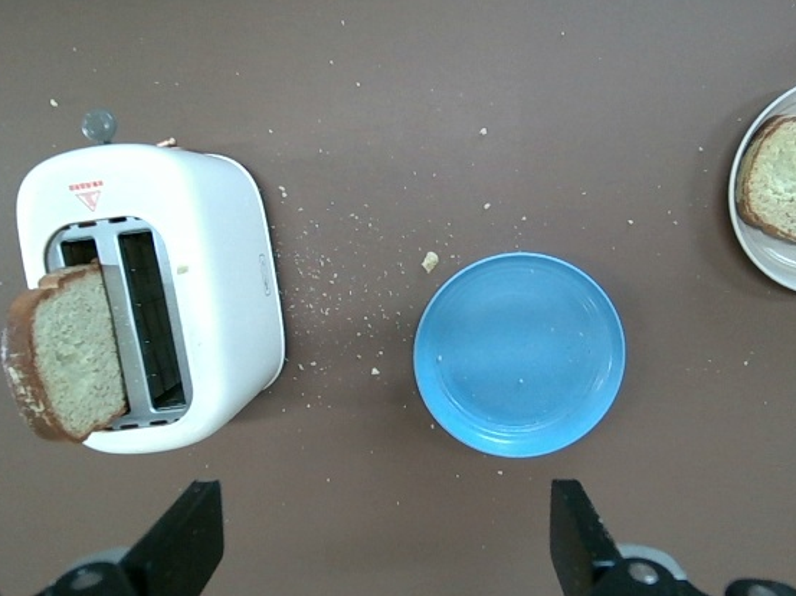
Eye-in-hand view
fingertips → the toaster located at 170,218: 0.29 m.
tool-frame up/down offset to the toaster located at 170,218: Up 0.09 m.
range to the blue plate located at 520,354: 0.54 m.
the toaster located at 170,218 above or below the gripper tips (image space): Above.
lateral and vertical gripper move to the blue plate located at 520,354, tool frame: Right 0.10 m, then down 0.04 m.
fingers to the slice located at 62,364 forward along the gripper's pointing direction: 0.18 m.
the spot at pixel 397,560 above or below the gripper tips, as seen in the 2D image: Below.
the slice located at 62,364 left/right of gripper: Left.
